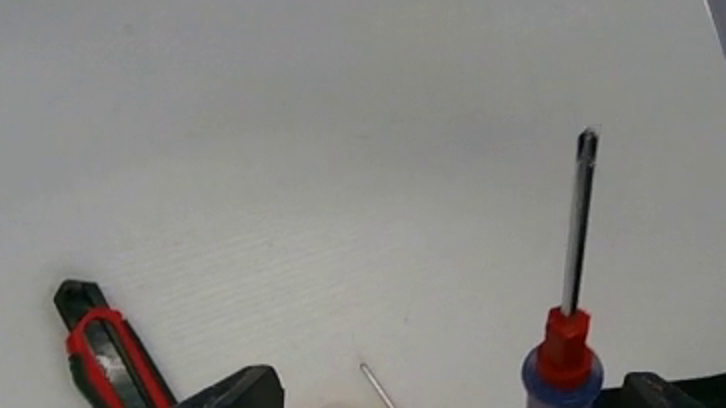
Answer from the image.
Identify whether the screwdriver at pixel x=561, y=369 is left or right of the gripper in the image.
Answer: Should be right.
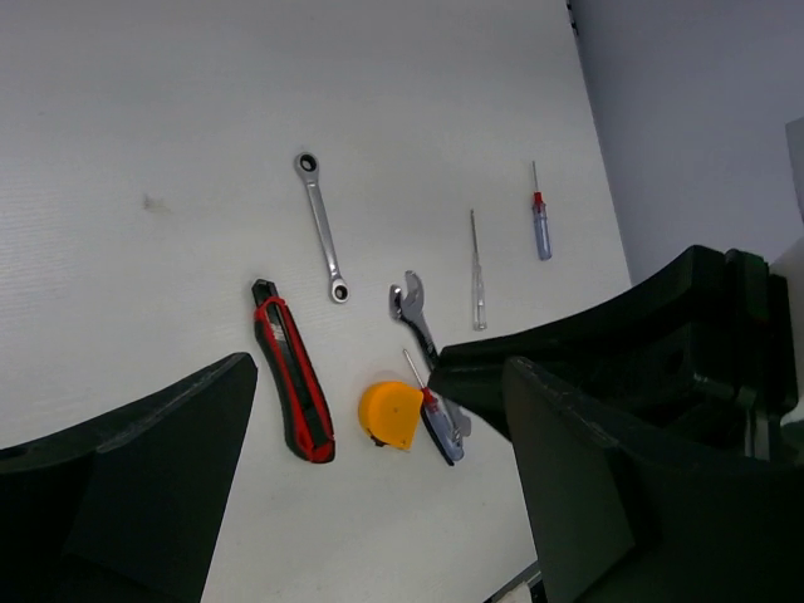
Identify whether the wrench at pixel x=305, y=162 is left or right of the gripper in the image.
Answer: Should be left.
